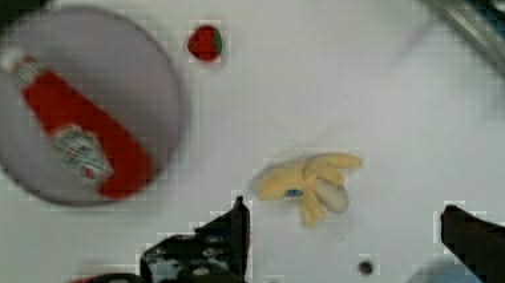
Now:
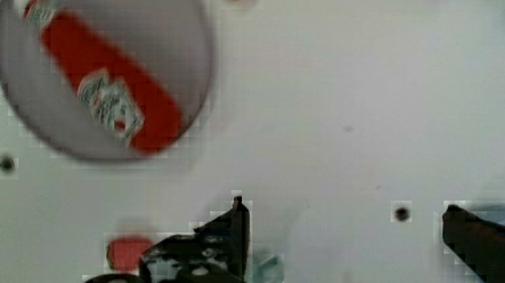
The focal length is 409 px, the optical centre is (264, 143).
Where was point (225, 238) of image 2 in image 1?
on the gripper
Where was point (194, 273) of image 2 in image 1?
on the gripper
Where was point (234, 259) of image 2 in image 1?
on the gripper
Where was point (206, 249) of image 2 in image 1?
on the gripper
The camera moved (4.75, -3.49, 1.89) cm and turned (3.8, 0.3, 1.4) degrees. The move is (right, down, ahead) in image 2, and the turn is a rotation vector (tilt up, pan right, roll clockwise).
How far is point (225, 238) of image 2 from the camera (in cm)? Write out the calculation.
Match in image 1: it moves with the camera, so can't triangulate
Estimated depth ≈ 12.4 cm
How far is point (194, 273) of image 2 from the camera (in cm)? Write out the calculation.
Match in image 1: it moves with the camera, so can't triangulate
Estimated depth ≈ 10.0 cm
